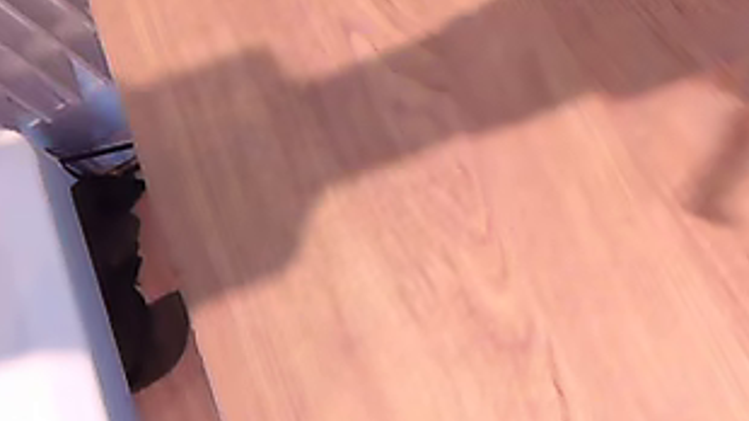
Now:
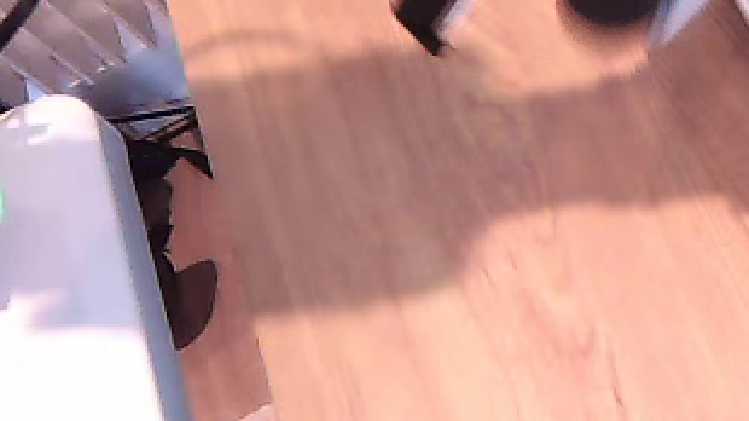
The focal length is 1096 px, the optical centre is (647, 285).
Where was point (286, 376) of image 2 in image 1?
[231, 389]
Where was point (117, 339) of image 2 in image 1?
[63, 363]
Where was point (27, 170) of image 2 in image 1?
out of view
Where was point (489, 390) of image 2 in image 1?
[432, 390]
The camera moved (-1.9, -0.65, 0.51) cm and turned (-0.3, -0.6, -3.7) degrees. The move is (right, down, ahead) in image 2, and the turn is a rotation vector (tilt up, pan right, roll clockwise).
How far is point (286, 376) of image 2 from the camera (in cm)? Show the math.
Same point in image 1: (231, 389)
Lens distortion: small
With the camera's turn undone = (231, 389) rotated by (0.3, 0.6, 3.7) degrees = (239, 356)
Parallax in x = 239 − 286 = -47 px
Pixels from centre = 239 − 647 = -408 px
Depth = (focal length × move right − pixels from centre × move ahead) ÷ parallax = (1096 × (-1.9) − (-408) × 0.51) ÷ (-47) = (-2082.4 − (-208.08)) ÷ (-47) = -1874.32 ÷ (-47) = 39.9 cm
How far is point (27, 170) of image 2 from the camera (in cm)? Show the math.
Same point in image 1: out of view, so can't triangulate
Depth by eye ≈ 46.6 cm
